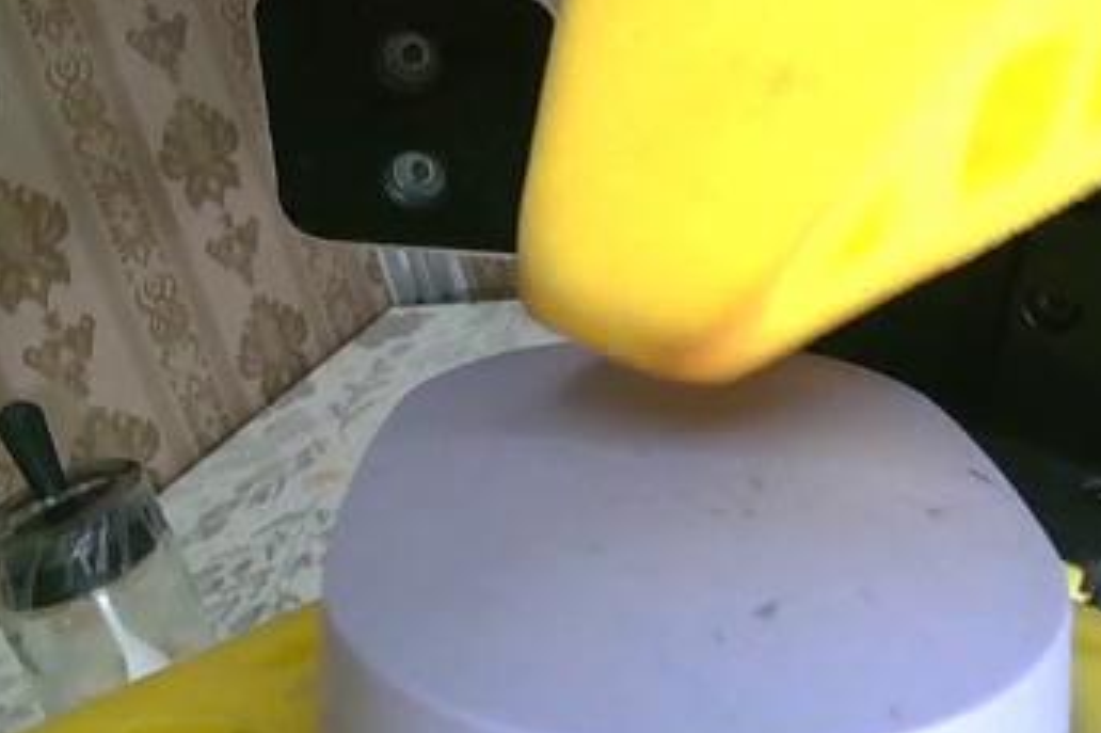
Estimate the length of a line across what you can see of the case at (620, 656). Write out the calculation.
Physical size: about 3.5 cm
Opposite edges: (324, 656), (1070, 656)
Size in pixels = 1070 - 324 = 746 px
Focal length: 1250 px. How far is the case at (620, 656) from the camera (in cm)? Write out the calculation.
Depth = focal length * physical size / size in pixels = 1250 * 3.5 / 746 = 5.9 cm
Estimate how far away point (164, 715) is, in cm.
7.0
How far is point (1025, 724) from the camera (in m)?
0.055
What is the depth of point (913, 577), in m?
0.061
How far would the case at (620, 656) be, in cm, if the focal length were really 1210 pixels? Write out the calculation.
Depth = focal length * physical size / size in pixels = 1210 * 3.5 / 746 = 5.7 cm
